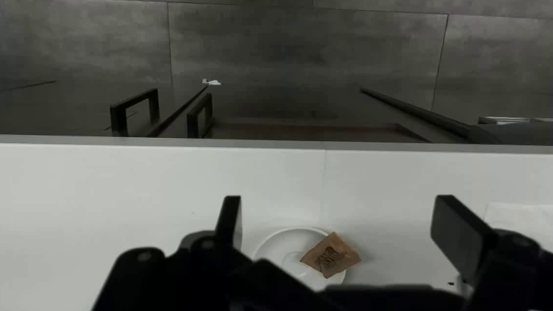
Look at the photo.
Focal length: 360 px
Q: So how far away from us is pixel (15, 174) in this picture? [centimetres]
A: Roughly 40.3 cm.
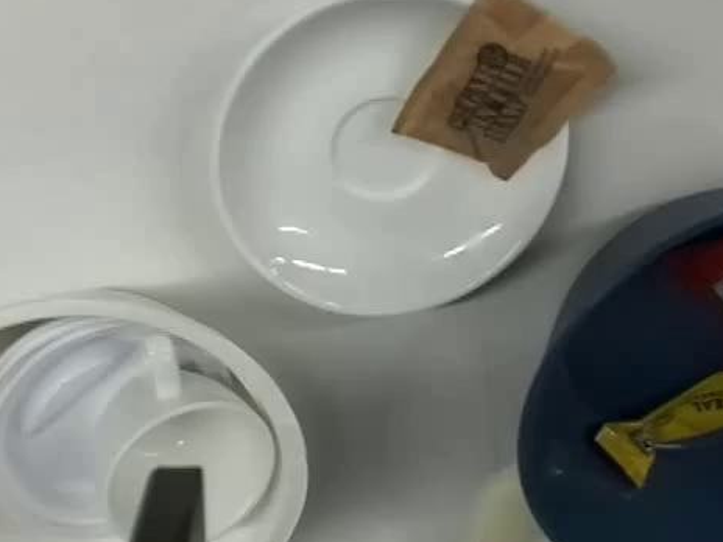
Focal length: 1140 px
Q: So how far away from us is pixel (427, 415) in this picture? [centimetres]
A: Roughly 47.6 cm.
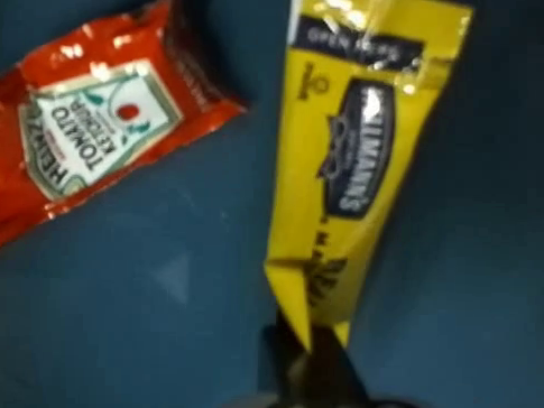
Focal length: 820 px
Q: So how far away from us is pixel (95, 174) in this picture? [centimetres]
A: Roughly 16.9 cm.
